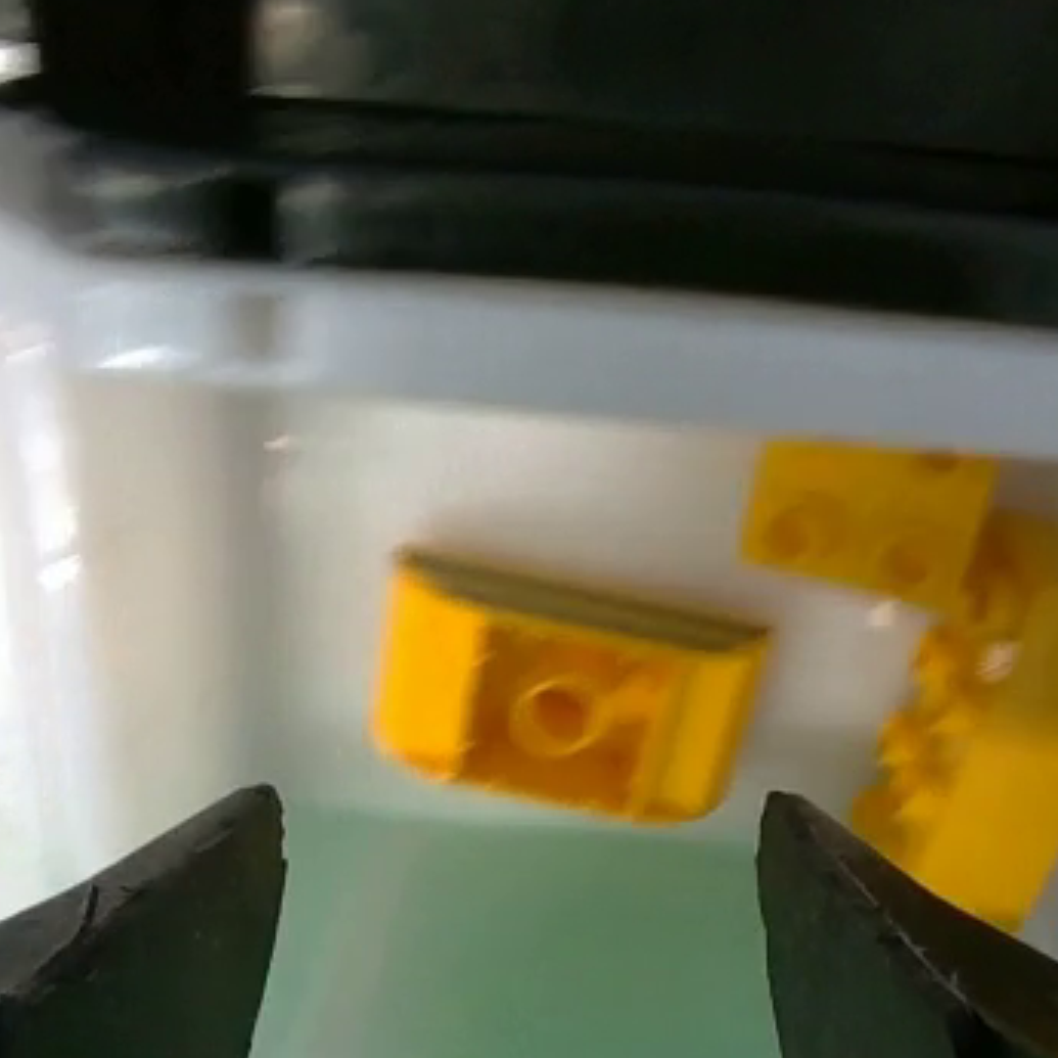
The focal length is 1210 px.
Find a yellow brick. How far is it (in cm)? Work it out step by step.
Position in the image: (529, 688)
Endpoints: (385, 655), (739, 732)
Size in pixels = √((739 - 385)² + (732 - 655)²) = 362 px
Physical size ≈ 5.7 cm
Distance = focal length · physical size / size in pixels = 1210 · 5.7 / 362 = 19.1 cm
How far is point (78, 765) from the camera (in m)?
0.174
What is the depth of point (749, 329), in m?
0.109
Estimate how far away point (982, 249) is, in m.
0.105
